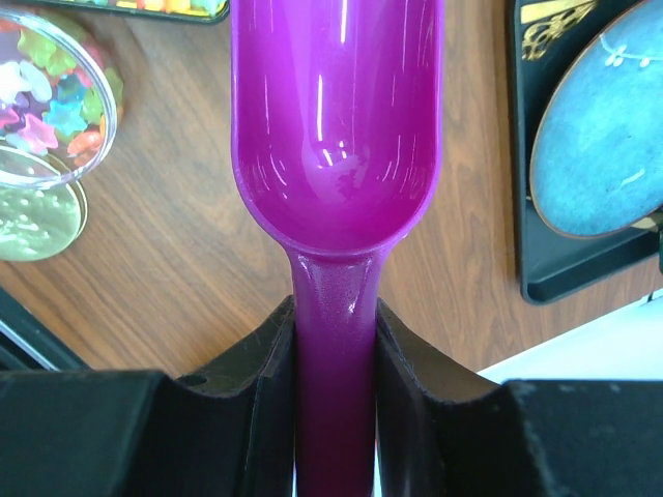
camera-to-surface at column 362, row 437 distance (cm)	11
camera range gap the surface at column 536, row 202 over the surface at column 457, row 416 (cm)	31
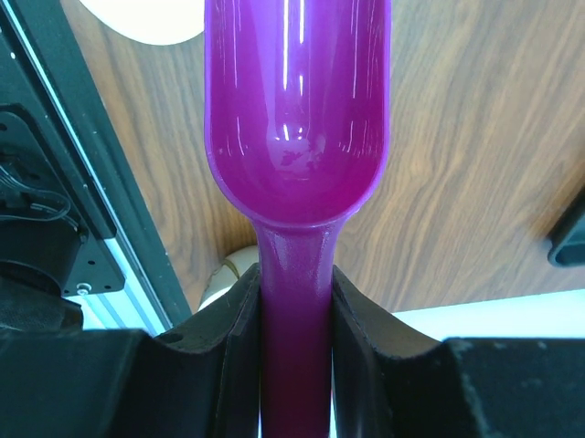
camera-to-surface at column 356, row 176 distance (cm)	11
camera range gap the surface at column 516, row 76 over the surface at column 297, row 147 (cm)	14
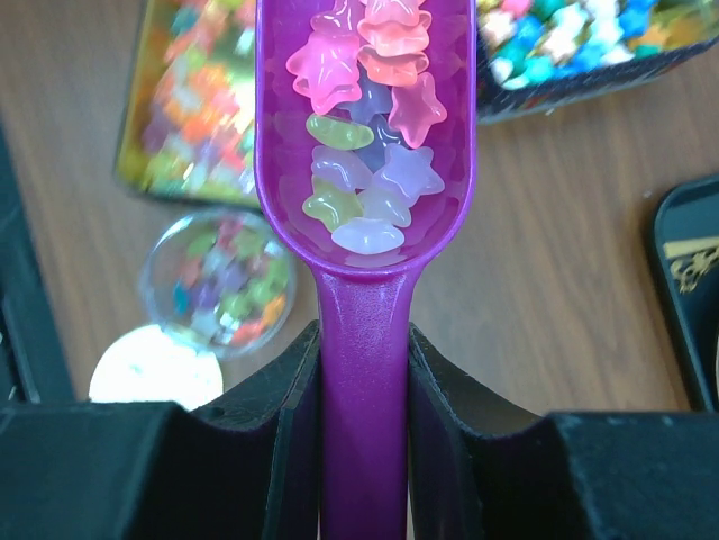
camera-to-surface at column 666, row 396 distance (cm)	33
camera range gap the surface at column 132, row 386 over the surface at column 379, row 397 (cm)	17
